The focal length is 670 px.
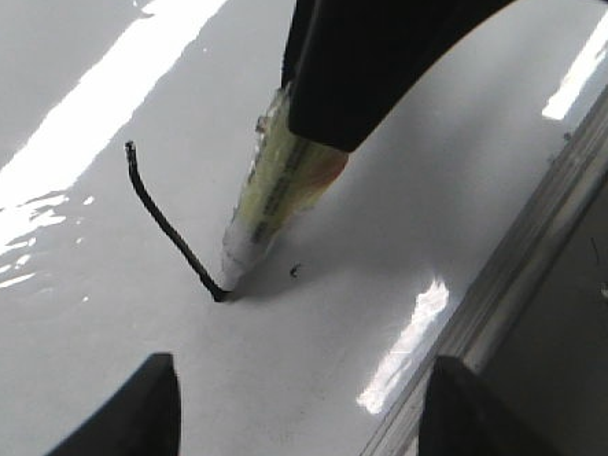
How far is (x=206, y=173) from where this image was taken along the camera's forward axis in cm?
24.9

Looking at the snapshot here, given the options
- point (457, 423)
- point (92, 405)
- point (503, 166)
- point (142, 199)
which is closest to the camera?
point (457, 423)

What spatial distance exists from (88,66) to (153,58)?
0.078 ft

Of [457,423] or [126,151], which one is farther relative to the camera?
[126,151]

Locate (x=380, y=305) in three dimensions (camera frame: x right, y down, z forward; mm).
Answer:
(28, 28, 245)

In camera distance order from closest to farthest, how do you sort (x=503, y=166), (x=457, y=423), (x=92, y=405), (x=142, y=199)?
1. (x=457, y=423)
2. (x=92, y=405)
3. (x=142, y=199)
4. (x=503, y=166)

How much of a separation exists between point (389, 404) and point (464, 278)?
5.4cm

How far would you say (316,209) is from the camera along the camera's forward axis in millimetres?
251

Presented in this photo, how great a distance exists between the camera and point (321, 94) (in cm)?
17.7

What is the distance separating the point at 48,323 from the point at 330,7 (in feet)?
0.46

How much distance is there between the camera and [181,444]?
0.22 metres

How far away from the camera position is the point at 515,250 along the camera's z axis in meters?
0.26

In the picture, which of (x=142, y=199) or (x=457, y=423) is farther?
(x=142, y=199)

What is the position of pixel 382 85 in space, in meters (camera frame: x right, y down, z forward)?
(0.020, -0.037, 0.175)

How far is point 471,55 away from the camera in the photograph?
0.28 metres

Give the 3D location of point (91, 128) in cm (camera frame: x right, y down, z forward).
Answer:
(-7.8, -3.6, 24.6)

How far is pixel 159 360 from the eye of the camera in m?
0.11

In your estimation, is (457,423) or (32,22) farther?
(32,22)

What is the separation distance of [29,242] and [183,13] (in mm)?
106

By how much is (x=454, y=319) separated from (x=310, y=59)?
0.12m

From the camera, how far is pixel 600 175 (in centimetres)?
26.4

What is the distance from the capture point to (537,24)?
28.8cm

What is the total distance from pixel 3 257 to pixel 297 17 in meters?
0.13
